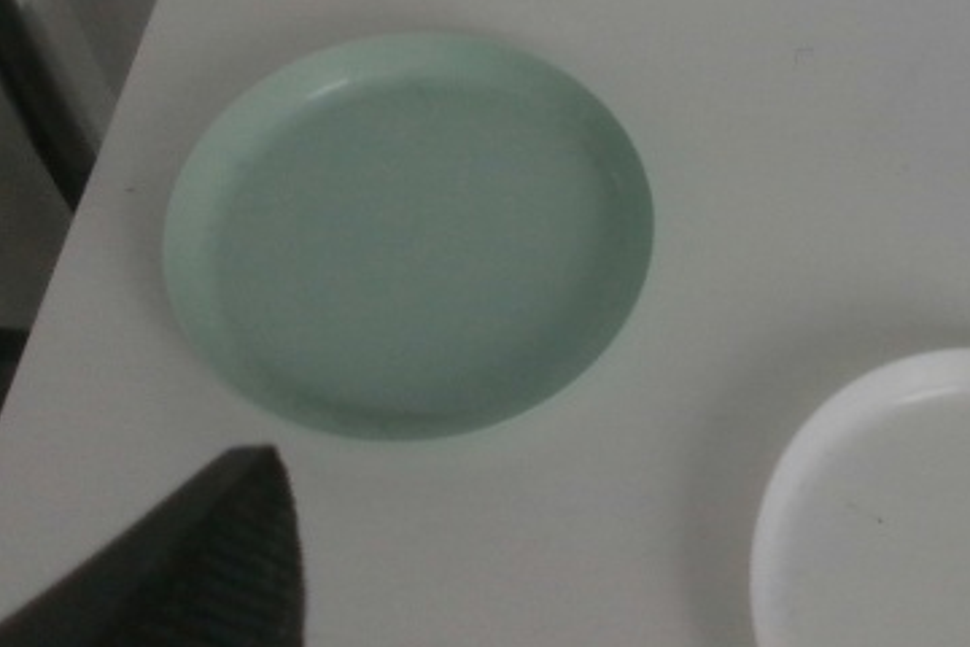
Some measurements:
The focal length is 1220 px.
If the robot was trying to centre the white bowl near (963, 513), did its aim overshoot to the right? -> no
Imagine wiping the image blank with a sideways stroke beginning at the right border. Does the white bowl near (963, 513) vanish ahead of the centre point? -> yes
